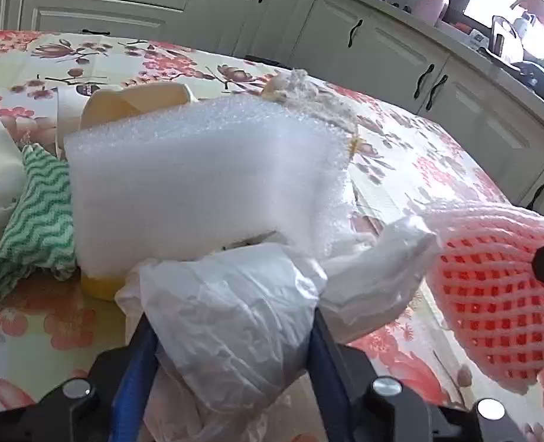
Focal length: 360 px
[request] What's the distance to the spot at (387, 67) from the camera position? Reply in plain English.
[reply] The camera is 1172 millimetres from the spot at (387, 67).
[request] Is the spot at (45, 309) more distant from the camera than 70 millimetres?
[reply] yes
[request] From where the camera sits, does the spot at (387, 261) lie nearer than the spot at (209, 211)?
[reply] no
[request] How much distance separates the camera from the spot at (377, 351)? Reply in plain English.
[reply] I'd estimate 200 millimetres.
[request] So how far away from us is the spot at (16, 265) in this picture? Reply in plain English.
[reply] Somewhere near 132 millimetres.
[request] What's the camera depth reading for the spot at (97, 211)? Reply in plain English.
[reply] Roughly 101 millimetres.
